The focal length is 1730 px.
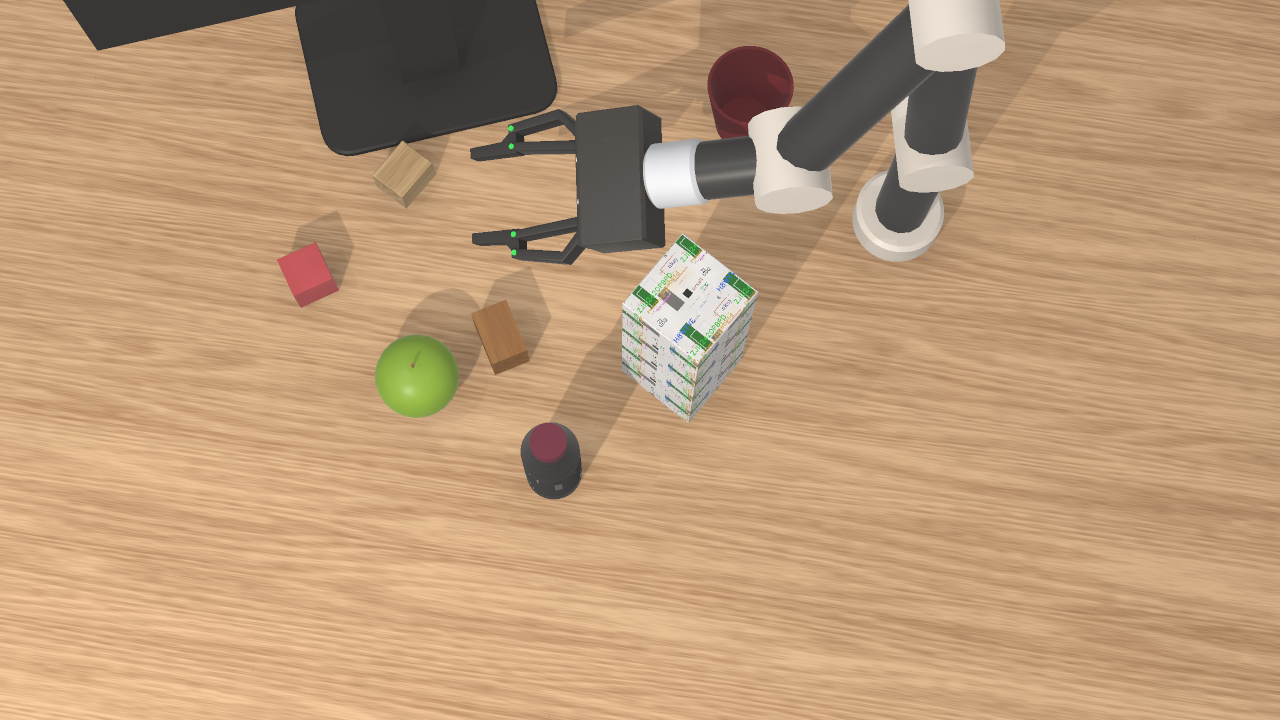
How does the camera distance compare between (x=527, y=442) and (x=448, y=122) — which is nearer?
(x=527, y=442)

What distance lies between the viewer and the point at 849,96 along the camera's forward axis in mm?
1223

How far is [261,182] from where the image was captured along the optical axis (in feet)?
5.160

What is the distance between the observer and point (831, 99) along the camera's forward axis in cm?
123.9

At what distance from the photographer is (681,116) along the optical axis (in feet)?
5.227

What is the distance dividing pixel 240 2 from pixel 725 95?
1.435 feet

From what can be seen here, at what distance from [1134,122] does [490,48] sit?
597 millimetres

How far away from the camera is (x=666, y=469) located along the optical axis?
1509 mm

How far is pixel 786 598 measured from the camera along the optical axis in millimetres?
1482

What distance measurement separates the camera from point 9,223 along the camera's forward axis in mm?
1560

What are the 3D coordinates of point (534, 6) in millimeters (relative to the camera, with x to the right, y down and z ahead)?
(-98, -328, 1609)

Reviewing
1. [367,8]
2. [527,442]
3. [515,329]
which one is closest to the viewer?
[527,442]

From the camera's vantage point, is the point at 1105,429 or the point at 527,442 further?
the point at 1105,429

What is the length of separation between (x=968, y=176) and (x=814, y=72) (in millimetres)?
281

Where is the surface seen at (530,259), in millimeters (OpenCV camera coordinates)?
(-88, -81, 1401)

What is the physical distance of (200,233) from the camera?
1560 mm

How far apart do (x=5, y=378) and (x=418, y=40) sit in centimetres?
46.9
